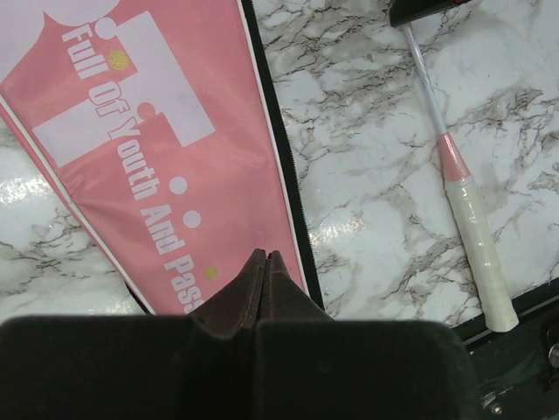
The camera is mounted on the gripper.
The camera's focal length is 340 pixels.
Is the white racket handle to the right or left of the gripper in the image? right
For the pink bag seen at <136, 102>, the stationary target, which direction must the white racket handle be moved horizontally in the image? left
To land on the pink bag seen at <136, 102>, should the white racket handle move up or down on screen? up
